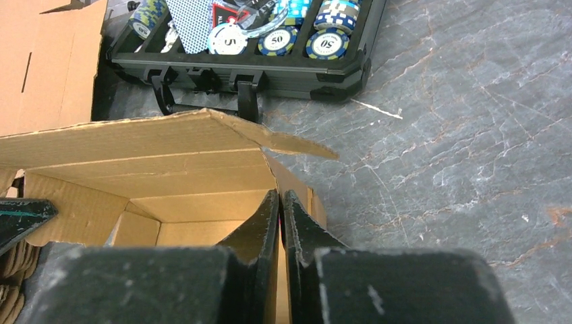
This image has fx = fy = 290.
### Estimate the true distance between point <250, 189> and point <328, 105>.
14.8 centimetres

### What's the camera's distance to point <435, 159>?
24.8 centimetres

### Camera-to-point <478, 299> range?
3.1 centimetres

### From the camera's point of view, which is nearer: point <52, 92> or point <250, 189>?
point <250, 189>

